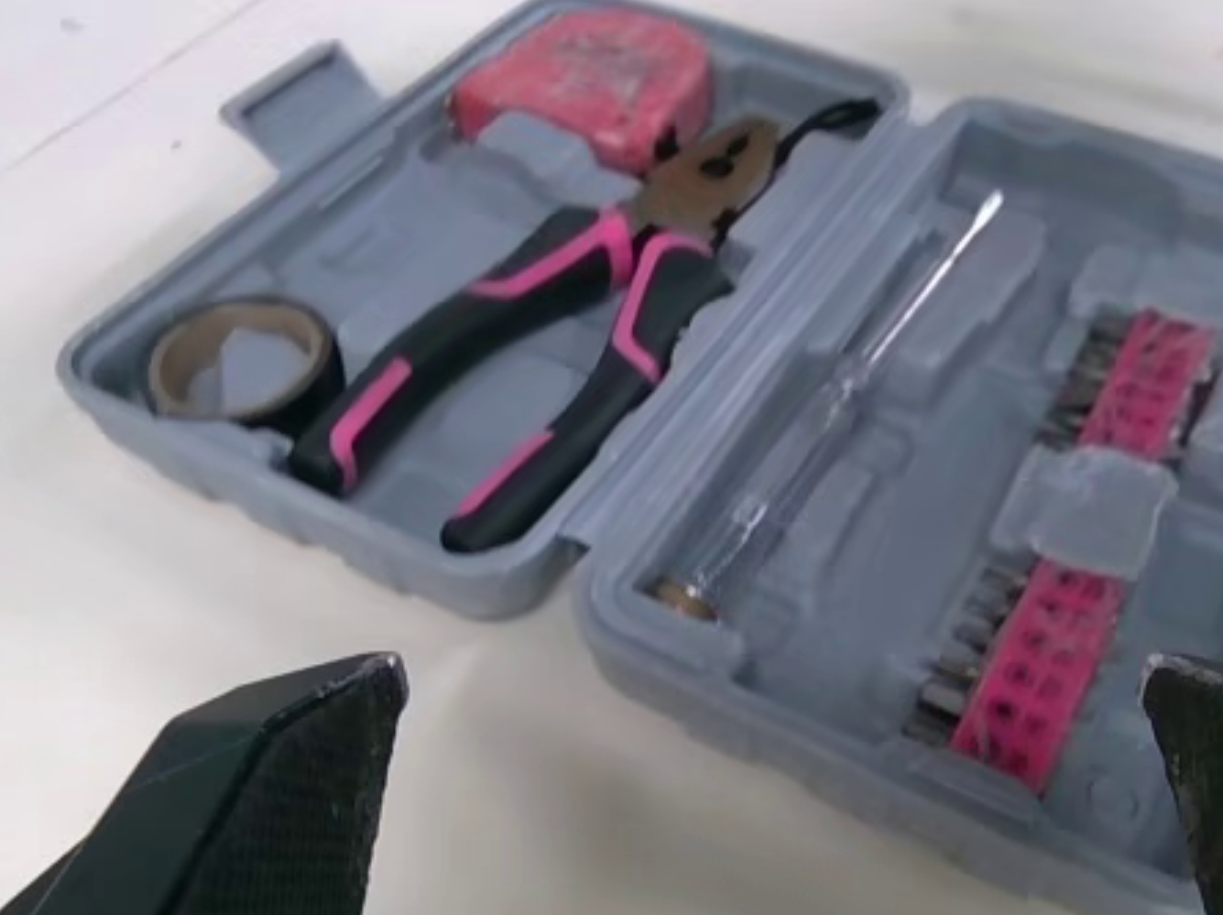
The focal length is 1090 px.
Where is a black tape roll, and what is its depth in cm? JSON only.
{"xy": [191, 347], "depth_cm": 24.8}
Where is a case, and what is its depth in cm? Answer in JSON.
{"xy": [386, 212], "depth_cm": 27.5}
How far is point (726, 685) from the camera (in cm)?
18.6
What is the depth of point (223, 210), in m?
0.29
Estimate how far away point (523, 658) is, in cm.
20.6
